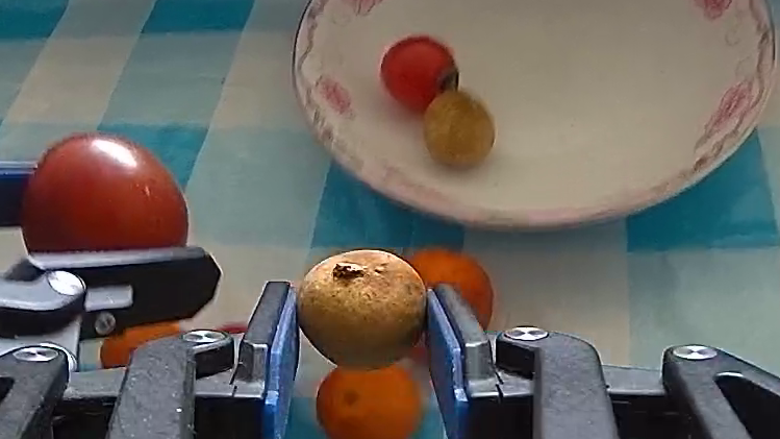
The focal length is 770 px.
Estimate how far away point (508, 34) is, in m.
0.32
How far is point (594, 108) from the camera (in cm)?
28.3
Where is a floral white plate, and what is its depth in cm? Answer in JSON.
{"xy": [613, 45], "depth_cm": 30.2}
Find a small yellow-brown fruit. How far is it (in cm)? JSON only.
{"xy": [359, 299], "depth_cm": 13.2}
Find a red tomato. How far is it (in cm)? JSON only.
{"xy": [99, 191], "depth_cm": 17.4}
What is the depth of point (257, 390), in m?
0.10
